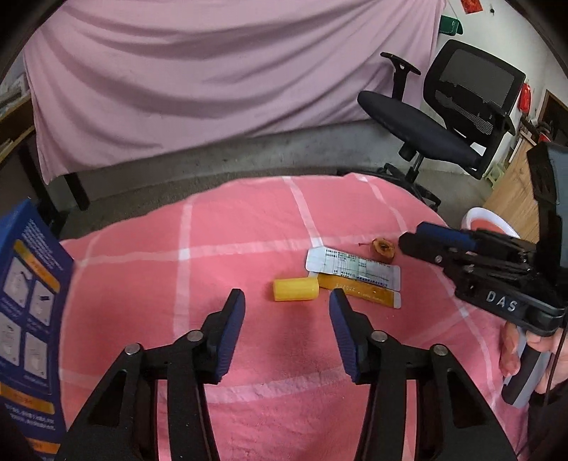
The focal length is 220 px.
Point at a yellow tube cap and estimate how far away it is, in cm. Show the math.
Pixel: (295, 289)
Edges: (273, 291), (319, 286)
Size in the image = √((319 - 273)² + (291 - 286)²) = 46 px
True size ≈ 3.0 cm
Depth = focal length · true size / size in the image = 220 · 3.0 / 46 = 14.3 cm
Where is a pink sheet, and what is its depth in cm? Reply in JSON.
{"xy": [213, 78], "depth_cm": 59.2}
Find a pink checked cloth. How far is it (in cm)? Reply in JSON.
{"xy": [249, 231], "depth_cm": 17.5}
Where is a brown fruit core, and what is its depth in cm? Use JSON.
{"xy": [383, 248], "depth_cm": 17.9}
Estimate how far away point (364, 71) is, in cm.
68.3
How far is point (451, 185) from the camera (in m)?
1.337
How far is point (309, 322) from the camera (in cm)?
13.0
